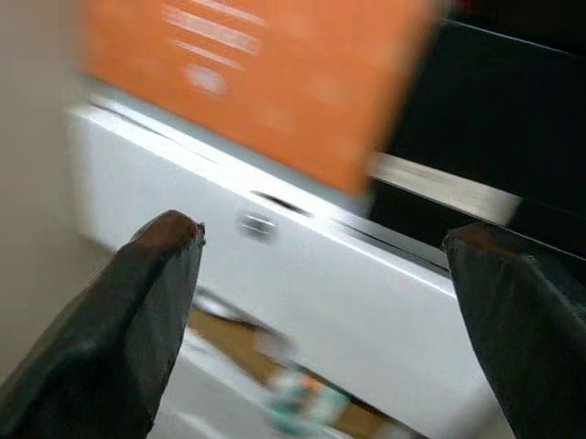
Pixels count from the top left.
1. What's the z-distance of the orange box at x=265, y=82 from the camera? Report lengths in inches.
9.4 inches
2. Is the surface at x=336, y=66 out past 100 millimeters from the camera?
yes
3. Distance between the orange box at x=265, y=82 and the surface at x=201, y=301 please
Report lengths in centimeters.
23.3 centimeters
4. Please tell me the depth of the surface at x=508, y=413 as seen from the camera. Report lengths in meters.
0.073 meters
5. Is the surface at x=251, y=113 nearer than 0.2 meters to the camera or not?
no
